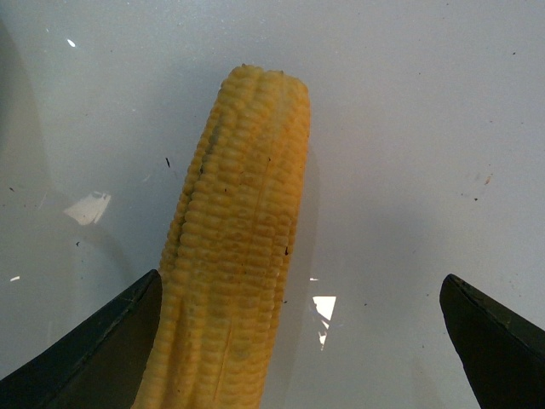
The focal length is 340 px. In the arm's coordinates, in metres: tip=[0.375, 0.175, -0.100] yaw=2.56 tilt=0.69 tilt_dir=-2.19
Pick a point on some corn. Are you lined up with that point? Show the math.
Corn: pixel (234, 247)
Spot straight below the gripper: (290, 280)
Offset right in the image: about -0.021 m
Offset up in the image: about 0.012 m
Image right, in the arm's axes = (cos(yaw), sin(yaw)) = (cos(2.56), sin(2.56)) = (-0.836, 0.549)
Image up, in the arm's axes = (-sin(yaw), cos(yaw)) = (-0.549, -0.836)
Move = offset right * image right + offset up * image up = -0.021 * (-0.836, 0.549) + 0.012 * (-0.549, -0.836) = (0.011, -0.022) m
Target = tip + move = (0.375, 0.175) + (0.011, -0.022) = (0.386, 0.153) m
Distance to move = sqrt(0.011^2 + (-0.022)^2) = 0.025 m
Lined up (within 0.02 m)? 0.025 >= 0.02, so no
